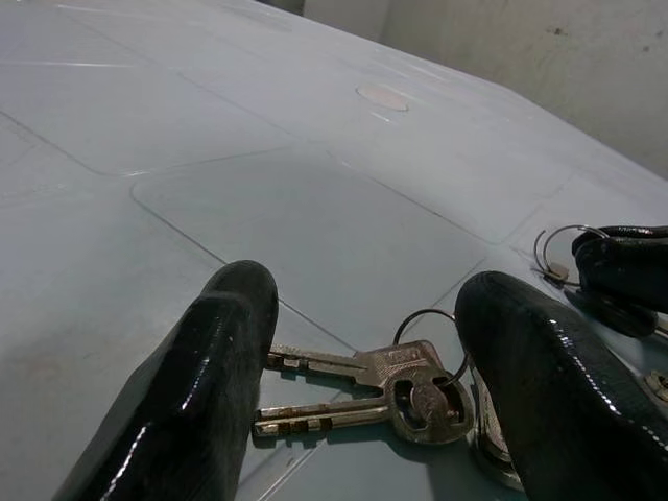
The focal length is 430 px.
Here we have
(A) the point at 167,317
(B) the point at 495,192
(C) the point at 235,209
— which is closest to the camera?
(A) the point at 167,317

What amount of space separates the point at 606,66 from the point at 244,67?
81.8cm

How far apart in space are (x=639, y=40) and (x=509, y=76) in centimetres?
23.6

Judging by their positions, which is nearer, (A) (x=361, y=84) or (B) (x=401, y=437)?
(B) (x=401, y=437)

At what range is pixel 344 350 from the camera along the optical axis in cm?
12.2

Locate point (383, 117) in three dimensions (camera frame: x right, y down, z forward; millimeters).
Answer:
(35, -103, 335)

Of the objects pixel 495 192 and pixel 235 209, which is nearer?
pixel 235 209

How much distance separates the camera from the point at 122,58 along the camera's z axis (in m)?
0.255

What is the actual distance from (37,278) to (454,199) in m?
0.196

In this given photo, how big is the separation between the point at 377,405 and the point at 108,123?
162 mm

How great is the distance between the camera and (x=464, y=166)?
298 millimetres

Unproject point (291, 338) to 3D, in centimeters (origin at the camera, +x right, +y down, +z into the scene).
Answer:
(-1.3, 2.5, 11.8)

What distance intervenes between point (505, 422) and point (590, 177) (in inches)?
16.76

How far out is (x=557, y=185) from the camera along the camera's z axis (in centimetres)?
34.4

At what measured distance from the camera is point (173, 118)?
20.7cm

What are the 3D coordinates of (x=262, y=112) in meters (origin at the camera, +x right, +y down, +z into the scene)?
(-0.046, -0.081, 0.254)

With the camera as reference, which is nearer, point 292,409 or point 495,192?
point 292,409

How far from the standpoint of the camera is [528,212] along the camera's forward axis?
262 millimetres

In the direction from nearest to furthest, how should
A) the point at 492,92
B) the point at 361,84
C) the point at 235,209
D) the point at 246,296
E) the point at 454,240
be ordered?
the point at 246,296
the point at 235,209
the point at 454,240
the point at 361,84
the point at 492,92

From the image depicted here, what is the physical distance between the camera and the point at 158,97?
8.76 inches

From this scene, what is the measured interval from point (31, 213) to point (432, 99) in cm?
44.8

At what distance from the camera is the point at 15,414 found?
0.079 meters

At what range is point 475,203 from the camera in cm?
24.4
